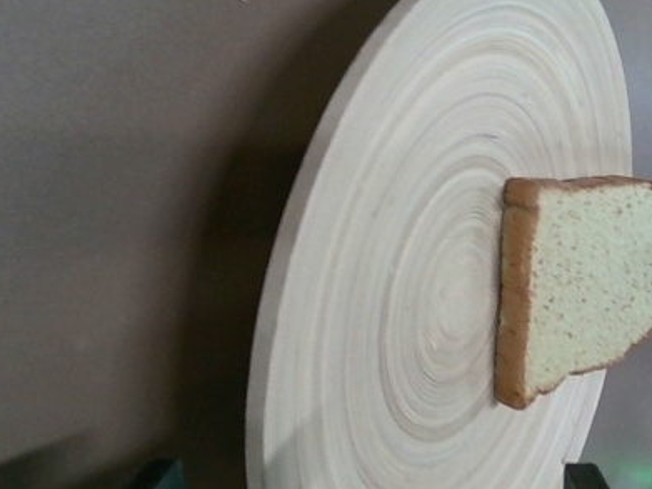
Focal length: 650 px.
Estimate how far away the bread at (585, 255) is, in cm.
36.0
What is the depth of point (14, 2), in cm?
13.5
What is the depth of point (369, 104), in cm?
18.1
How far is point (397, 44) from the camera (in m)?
0.183
